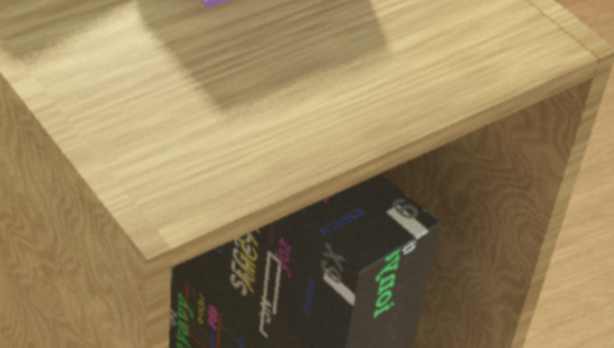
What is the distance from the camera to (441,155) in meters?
0.808

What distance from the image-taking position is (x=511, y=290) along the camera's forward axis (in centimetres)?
79.9

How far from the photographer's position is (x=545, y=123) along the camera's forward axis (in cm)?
71.8

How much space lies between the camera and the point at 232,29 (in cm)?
65.9

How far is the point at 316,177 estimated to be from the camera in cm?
59.5

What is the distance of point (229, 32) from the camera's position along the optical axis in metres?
0.657

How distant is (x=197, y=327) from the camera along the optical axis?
2.833 ft

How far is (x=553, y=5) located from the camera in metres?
0.692
